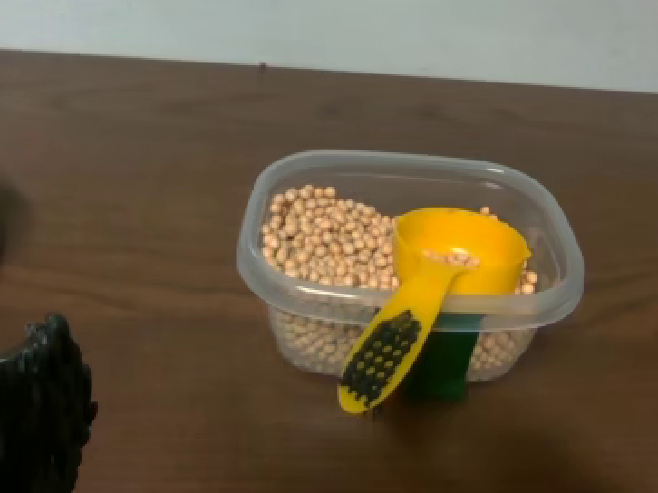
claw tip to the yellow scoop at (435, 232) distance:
220 mm.
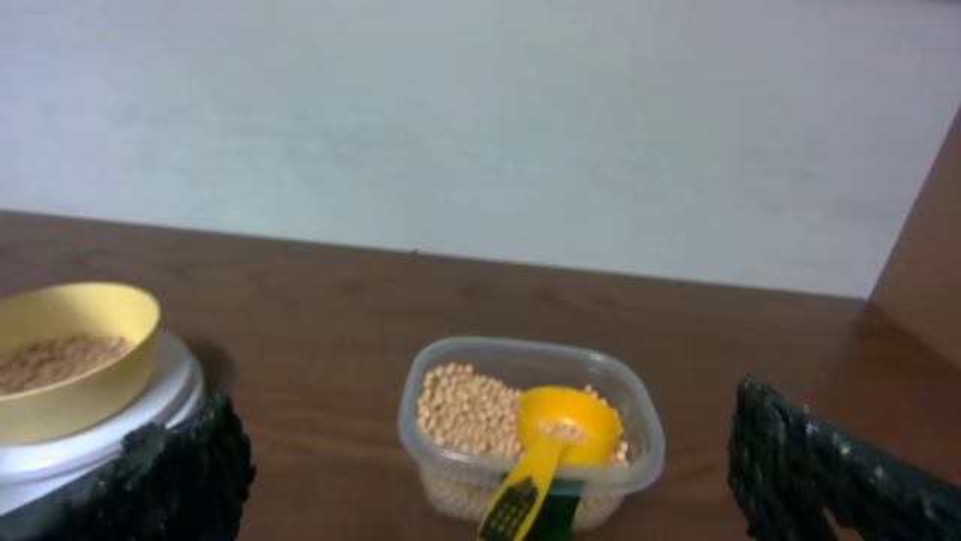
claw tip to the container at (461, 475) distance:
180 mm.
